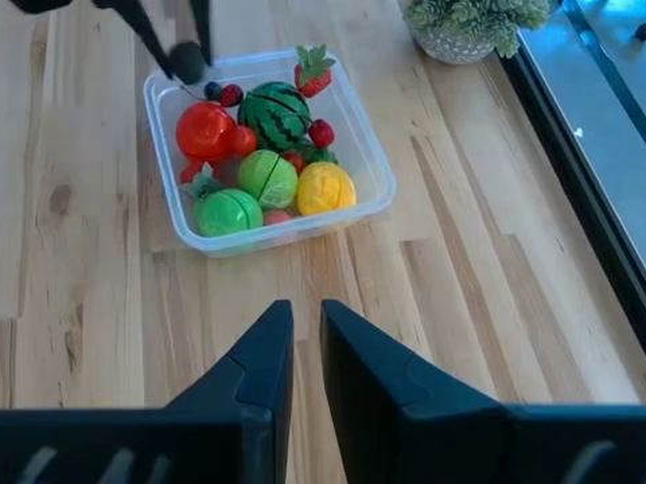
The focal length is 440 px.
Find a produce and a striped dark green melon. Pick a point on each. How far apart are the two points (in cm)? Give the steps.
Produce: at (326, 187), depth ≈ 37.3 cm
Striped dark green melon: at (272, 109), depth ≈ 37.8 cm
Difference in the image plane ≈ 8.3 cm
Depth difference = 37.8 − 37.3 = 0.5 cm
Straight-line distance = √(difference in the image plane² + depth difference²) = √(8.3² + 0.5²) = 8.3 cm
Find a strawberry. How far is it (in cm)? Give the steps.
Location: (314, 66)
Edge pixels: (314, 47), (314, 94)
Apparent size = 94 − 47 = 47 px
Physical size ≈ 4.0 cm
Distance from the camera = focal length × physical size ÷ apparent size = 440 × 4.0 ÷ 47 = 37.4 cm
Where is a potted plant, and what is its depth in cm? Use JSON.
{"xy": [458, 27], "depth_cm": 43.7}
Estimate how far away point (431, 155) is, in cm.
45.6
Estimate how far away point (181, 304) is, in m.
0.362
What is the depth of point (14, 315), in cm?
34.7
